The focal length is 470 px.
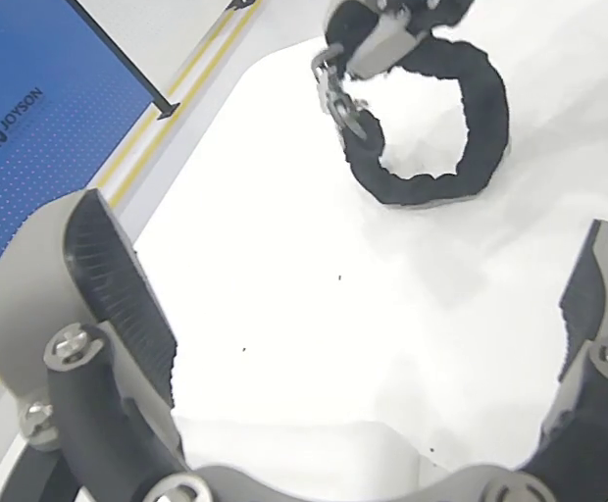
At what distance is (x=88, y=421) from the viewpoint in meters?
0.08

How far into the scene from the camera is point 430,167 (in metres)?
0.38

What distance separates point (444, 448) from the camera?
256mm

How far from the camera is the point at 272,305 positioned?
0.39 metres

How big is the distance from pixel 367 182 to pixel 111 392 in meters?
0.30

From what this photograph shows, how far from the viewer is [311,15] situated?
8.666 feet

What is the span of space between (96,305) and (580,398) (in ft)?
0.29

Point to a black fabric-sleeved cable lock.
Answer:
(461, 149)

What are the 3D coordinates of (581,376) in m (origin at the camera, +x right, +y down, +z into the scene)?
(0.046, 0.021, 0.077)

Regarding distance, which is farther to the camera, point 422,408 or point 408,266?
point 408,266

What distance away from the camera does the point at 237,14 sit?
11.361ft

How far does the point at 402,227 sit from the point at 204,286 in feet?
0.63

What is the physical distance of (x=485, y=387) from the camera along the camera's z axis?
0.859 ft

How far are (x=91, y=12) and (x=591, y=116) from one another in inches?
120.44

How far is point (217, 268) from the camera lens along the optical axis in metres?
0.45

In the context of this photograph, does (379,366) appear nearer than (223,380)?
Yes

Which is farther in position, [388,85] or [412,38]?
[388,85]

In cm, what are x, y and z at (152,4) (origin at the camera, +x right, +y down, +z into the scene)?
(-100.9, -161.8, 297.4)
